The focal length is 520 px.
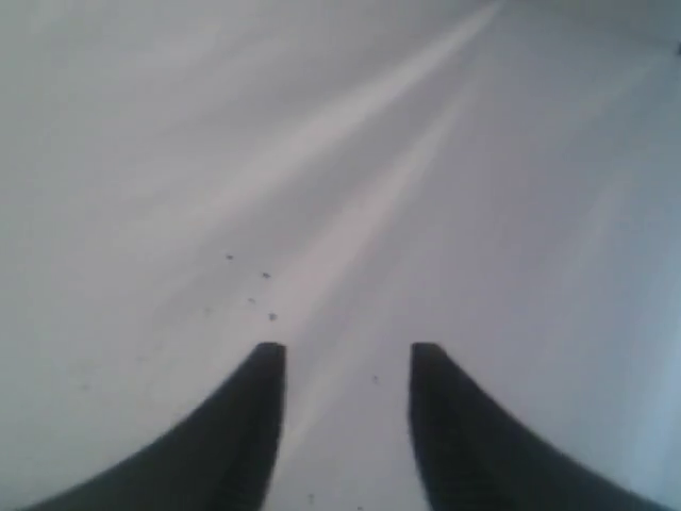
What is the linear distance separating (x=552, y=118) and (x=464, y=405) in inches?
34.05

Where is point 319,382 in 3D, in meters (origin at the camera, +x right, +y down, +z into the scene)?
(-0.027, 0.210, 0.733)

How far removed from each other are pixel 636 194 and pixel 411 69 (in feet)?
1.39

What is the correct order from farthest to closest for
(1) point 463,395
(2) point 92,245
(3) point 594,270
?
(3) point 594,270
(2) point 92,245
(1) point 463,395

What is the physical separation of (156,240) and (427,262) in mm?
383

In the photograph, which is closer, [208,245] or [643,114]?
[208,245]

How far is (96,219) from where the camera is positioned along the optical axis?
0.69 meters

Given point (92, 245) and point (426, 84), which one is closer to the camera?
point (92, 245)

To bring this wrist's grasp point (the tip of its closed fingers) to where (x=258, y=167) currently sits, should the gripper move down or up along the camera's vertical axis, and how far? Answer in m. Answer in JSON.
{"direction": "up", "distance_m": 0.124}

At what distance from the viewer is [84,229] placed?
682 mm

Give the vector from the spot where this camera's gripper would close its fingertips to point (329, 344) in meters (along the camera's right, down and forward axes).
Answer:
(-0.016, 0.126, 0.619)

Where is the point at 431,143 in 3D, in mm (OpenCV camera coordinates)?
(144, -140, 821)

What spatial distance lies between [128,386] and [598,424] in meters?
0.69

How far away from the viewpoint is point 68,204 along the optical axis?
0.68 m

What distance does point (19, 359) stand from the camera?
64.7 cm

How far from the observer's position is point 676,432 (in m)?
0.84

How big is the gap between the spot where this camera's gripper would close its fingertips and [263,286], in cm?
62.0

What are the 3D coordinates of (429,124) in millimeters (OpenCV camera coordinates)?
(142, -171, 828)

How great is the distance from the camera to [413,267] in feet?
2.54

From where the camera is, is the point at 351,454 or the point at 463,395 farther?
the point at 351,454

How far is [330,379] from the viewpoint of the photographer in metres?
0.74

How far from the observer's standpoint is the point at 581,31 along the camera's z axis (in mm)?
900

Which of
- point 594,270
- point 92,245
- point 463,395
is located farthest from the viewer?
point 594,270

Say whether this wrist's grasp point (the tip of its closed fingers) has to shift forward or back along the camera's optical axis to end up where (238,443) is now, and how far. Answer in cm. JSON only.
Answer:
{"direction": "back", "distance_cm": 4.3}

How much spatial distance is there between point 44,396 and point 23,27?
484 millimetres

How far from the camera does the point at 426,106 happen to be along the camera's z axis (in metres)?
0.83

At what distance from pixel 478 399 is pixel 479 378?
2.411ft
